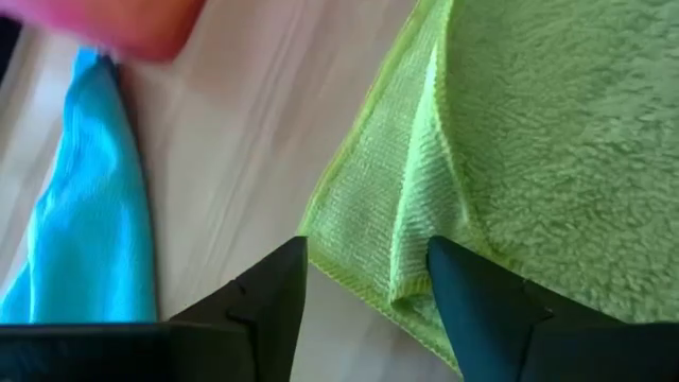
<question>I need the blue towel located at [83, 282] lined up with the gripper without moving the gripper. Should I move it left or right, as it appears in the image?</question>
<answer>right</answer>
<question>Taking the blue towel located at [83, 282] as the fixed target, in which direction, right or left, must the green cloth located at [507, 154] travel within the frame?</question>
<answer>left</answer>
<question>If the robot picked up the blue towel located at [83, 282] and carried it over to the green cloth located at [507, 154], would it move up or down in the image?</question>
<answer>up</answer>
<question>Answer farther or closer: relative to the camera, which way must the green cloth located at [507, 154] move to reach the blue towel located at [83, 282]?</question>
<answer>farther</answer>
